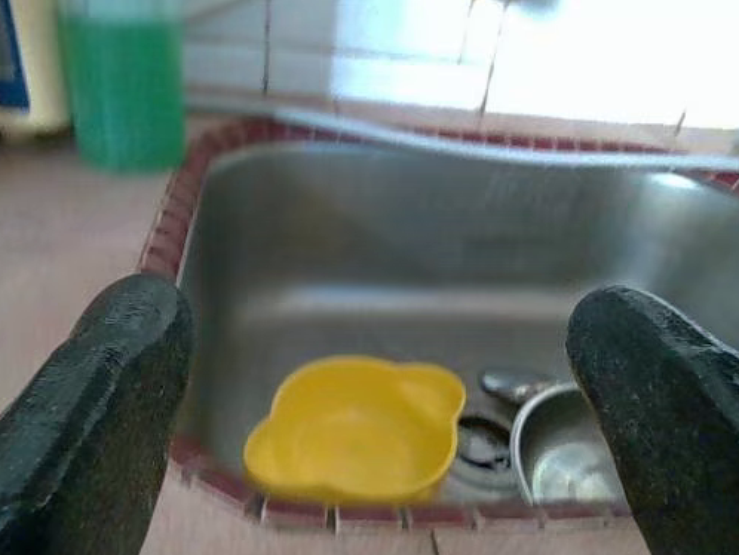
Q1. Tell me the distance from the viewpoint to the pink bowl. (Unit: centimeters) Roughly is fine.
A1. Not in frame.

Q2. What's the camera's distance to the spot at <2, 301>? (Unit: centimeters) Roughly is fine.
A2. 22 cm.

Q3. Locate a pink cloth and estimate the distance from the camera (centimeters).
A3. Not found.

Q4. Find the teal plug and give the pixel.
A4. Teal plug not found.

